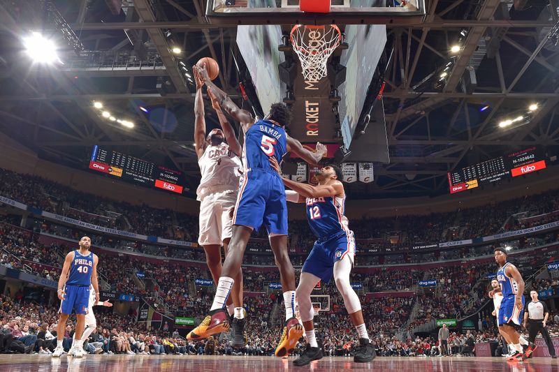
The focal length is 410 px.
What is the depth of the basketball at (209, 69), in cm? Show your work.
Edges: (201, 58), (217, 76)
True size ≈ 30.5 cm
Size in the image = √((217 - 201)² + (76 - 58)²) = 24 px
Distance from the camera = focal length × true size / size in the image = 410 × 30.5 / 24 = 521.0 cm
